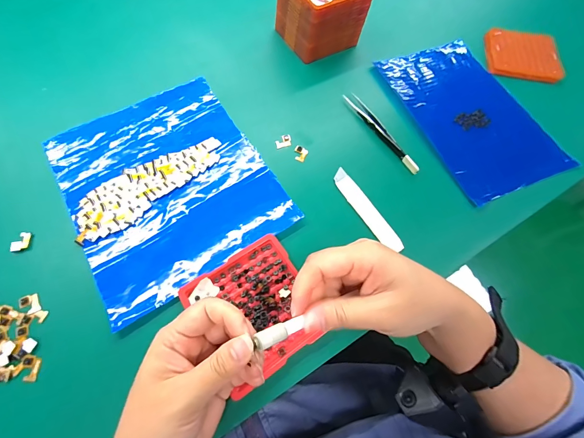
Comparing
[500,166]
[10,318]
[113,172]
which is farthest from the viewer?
[500,166]

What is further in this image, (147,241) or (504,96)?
(504,96)

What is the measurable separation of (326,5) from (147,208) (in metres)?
0.295

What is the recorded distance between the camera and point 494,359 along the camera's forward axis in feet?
0.813

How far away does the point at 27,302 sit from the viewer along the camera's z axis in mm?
267

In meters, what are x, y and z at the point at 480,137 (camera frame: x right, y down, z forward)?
(0.225, -0.098, 0.379)

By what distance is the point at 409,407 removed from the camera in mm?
248

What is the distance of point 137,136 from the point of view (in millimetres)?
340

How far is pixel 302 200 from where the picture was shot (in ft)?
1.074

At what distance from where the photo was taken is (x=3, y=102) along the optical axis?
0.359 metres

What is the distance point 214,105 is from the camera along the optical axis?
14.34 inches

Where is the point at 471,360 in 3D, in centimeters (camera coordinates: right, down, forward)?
(13.3, 10.5, 24.7)

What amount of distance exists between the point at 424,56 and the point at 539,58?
0.152 m

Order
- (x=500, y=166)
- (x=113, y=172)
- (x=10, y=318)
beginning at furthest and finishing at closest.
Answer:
1. (x=500, y=166)
2. (x=113, y=172)
3. (x=10, y=318)

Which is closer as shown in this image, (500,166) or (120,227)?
(120,227)

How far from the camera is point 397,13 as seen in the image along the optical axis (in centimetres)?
48.9

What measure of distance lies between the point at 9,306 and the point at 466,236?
43.3cm

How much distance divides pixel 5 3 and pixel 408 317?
644 millimetres

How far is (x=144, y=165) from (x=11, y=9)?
355 millimetres

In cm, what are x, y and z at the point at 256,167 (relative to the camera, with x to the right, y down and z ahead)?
(-4.0, -5.7, 33.6)

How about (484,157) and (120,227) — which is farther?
(484,157)

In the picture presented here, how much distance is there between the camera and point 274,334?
0.663 ft

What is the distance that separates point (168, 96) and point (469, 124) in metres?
0.368
